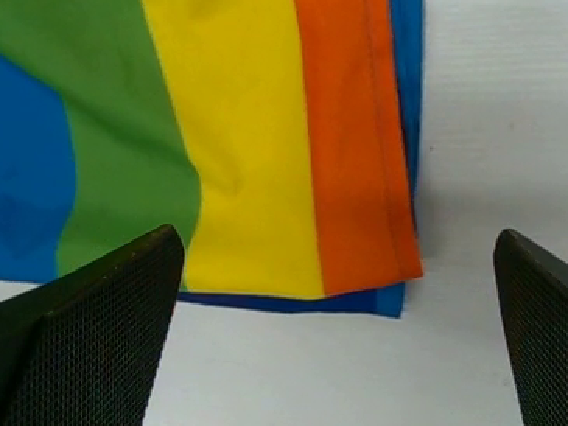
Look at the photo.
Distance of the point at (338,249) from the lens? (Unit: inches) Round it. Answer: 12 in
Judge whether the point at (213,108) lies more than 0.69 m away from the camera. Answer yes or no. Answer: no
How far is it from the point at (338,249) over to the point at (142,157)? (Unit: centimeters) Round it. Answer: 11 cm
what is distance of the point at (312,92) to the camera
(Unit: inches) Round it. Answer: 11 in
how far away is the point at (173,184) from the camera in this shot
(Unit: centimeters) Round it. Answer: 31 cm
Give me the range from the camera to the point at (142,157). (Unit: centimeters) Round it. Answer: 31 cm
